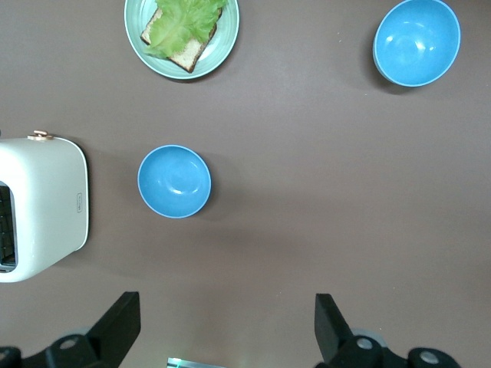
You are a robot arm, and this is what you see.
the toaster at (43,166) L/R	left
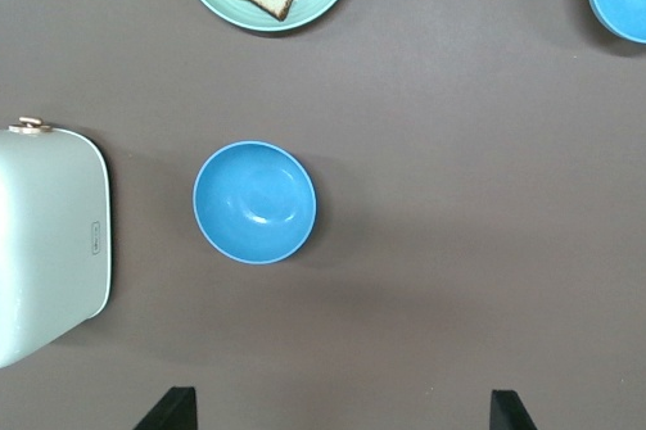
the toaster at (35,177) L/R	left
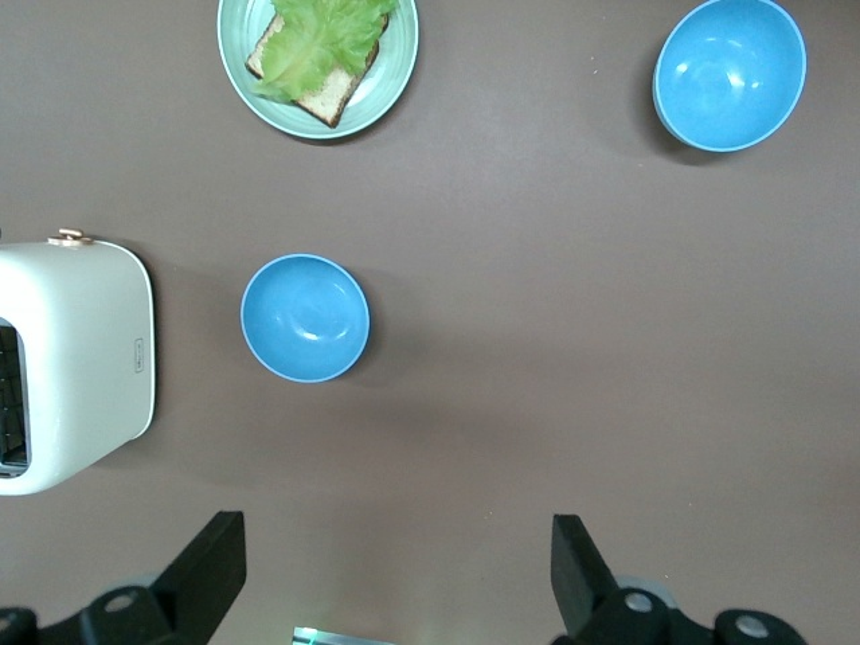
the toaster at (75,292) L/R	left
